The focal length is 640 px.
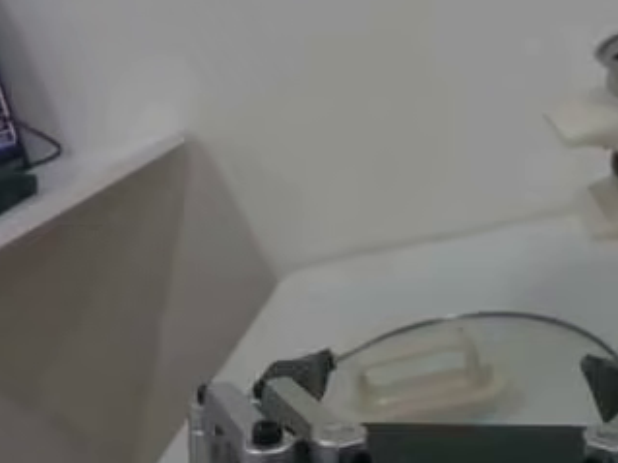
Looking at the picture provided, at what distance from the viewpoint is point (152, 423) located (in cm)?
100.5

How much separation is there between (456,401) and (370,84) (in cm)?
39.9

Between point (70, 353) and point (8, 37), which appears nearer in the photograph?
point (8, 37)

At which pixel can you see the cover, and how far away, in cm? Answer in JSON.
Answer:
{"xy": [432, 369], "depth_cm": 46.2}

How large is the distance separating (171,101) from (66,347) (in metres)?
0.411

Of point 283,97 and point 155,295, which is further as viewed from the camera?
point 155,295

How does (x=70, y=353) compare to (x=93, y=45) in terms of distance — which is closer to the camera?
(x=93, y=45)

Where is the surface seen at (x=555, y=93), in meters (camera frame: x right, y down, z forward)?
(0.269, -0.151, 0.660)

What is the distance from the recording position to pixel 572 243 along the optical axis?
631 mm

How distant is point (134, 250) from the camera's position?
2.931 feet

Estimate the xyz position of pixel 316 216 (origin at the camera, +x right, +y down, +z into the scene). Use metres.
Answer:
(0.012, -0.020, 0.799)

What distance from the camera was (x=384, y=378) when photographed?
47.5 centimetres

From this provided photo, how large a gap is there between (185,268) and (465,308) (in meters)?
0.424

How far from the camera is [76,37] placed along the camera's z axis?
2.612 feet

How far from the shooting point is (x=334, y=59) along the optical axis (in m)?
0.717

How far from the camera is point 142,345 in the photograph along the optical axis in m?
0.951

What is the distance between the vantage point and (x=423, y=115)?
28.04 inches

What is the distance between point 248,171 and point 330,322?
0.238 meters
